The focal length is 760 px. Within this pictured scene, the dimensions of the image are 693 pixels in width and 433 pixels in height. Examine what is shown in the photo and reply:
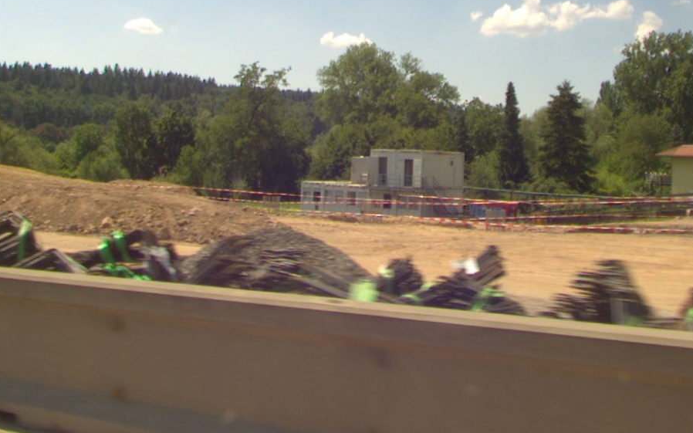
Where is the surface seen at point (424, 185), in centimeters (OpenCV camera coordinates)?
(579, -229, 5697)

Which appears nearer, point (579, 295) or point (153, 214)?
point (579, 295)

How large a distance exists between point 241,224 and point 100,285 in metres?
12.8

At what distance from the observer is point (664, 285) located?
14.2 meters

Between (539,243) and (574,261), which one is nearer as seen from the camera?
(574,261)

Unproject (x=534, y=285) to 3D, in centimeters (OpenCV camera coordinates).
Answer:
(327, 115, 1342)

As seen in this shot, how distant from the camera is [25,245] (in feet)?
27.3

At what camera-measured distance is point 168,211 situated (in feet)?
70.8

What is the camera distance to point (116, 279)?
8.62 metres

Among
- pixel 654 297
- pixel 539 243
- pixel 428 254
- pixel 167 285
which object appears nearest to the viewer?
pixel 167 285

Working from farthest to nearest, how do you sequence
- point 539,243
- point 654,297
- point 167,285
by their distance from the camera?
point 539,243 > point 654,297 > point 167,285

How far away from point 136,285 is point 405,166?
4992 cm

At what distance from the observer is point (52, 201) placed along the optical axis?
76.7 feet

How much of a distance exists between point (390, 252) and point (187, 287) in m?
9.70

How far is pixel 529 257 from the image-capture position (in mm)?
17861

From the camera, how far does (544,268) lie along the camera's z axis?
16082 millimetres

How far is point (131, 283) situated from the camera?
8.78 meters

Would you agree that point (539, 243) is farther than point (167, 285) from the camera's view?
Yes

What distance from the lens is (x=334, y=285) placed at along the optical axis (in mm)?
10520

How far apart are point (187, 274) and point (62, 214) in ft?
45.5

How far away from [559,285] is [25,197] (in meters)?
17.7

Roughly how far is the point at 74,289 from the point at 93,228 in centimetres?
1460

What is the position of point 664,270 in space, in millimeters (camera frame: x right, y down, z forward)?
(6570, 1053, 15898)
